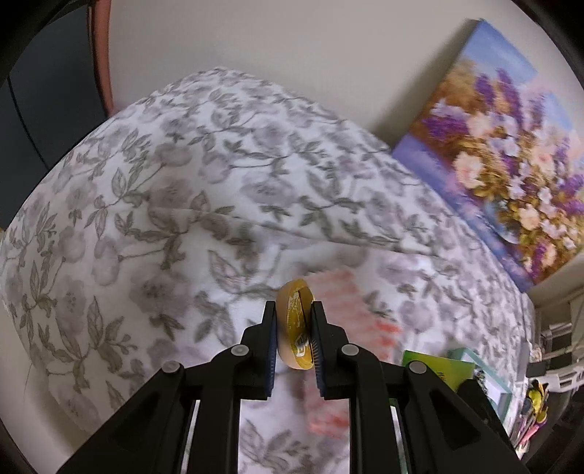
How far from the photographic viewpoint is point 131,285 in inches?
7.70

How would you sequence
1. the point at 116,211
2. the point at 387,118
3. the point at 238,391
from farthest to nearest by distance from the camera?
the point at 387,118
the point at 116,211
the point at 238,391

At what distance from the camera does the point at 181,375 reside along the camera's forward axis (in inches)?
2.45

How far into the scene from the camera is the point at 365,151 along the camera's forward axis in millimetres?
382

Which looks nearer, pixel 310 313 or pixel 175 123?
pixel 310 313

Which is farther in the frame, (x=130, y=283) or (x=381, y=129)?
(x=381, y=129)

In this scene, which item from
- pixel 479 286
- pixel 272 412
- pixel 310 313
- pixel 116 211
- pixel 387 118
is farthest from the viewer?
pixel 387 118

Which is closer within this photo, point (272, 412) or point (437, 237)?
point (272, 412)

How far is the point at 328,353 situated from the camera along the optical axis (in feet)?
0.264

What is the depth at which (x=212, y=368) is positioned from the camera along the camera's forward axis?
0.067 m

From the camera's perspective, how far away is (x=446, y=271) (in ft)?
1.012

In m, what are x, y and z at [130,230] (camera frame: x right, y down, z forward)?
(-0.191, -0.024, 0.217)

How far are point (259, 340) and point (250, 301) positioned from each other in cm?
14.1

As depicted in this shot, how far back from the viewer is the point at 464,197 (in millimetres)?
367

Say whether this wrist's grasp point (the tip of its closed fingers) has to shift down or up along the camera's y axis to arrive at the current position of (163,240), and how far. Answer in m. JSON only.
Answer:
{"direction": "up", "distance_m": 0.047}

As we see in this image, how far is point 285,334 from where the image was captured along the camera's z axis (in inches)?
4.13

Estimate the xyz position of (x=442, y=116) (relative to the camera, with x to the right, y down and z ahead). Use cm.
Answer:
(28.2, -25.0, 28.9)

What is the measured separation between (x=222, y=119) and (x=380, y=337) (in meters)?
0.405

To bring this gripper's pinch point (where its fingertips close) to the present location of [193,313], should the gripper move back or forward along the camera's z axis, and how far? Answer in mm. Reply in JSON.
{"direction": "forward", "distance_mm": 74}

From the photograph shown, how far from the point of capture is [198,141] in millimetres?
295

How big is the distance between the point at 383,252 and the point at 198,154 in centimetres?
29.4

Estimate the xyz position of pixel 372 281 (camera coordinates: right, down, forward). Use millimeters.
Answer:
(104, 39, 271)

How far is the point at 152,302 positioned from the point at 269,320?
0.165 m

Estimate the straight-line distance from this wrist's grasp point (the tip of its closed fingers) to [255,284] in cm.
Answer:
11.0

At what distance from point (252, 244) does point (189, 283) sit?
3.20 inches

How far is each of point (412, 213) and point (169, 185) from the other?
0.383m

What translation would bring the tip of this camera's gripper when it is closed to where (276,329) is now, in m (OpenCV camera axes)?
(-0.007, 0.005, -0.023)
